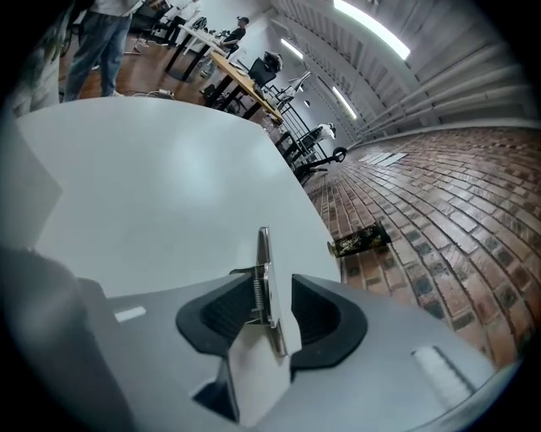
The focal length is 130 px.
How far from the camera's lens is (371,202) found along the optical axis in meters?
0.65

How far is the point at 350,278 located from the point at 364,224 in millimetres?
304

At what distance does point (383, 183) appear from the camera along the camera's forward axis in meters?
0.72

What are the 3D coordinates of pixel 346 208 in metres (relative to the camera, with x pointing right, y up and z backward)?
(0.498, 0.035, -0.781)

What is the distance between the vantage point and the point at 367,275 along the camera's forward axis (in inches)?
12.38

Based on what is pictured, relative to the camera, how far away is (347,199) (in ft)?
2.90

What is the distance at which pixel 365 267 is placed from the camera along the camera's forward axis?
344 mm

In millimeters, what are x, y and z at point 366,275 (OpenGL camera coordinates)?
(290, -188, -316)

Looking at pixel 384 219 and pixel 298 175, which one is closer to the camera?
pixel 384 219

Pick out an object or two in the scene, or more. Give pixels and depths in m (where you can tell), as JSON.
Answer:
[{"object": "dark can", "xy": [360, 240], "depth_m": 0.364}, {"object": "small spring", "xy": [258, 293]}]

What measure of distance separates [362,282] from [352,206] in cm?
57.5

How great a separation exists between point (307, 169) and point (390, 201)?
944mm

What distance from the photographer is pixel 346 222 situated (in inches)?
25.57

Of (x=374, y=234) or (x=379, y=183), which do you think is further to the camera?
(x=379, y=183)

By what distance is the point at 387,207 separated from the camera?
0.51m

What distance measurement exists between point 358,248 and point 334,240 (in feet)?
0.70

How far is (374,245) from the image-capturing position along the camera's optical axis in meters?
0.34
